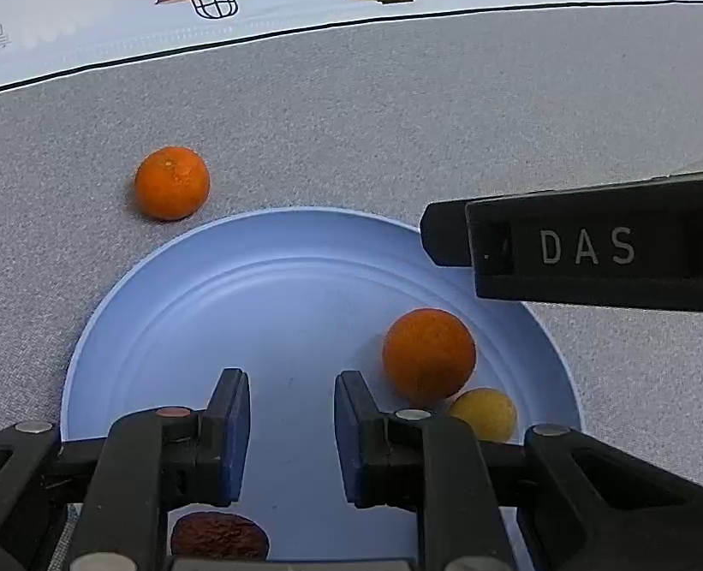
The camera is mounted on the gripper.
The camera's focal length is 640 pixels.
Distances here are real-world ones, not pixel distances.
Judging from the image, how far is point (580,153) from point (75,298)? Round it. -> 32 centimeters.
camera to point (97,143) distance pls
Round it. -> 33 centimeters.
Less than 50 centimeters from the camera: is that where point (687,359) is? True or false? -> True.
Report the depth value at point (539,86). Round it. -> 44 centimeters.
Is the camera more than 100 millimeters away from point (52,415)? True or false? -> True.
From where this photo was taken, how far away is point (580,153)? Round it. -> 40 centimeters.
